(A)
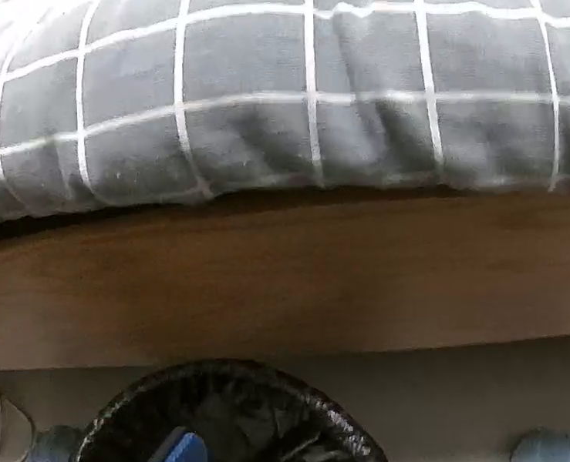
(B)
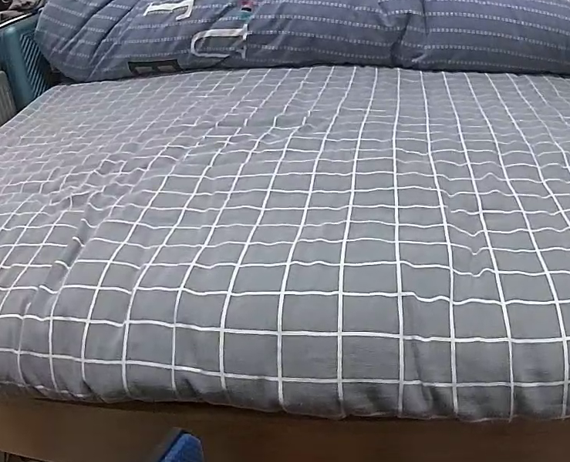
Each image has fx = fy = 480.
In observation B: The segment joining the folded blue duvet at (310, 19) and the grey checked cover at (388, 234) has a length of 29 inches.
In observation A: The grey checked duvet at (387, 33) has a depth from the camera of 6 inches.
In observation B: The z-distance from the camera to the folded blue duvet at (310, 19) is 39 inches.
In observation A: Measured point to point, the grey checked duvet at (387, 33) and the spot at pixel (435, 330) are 9 inches apart.
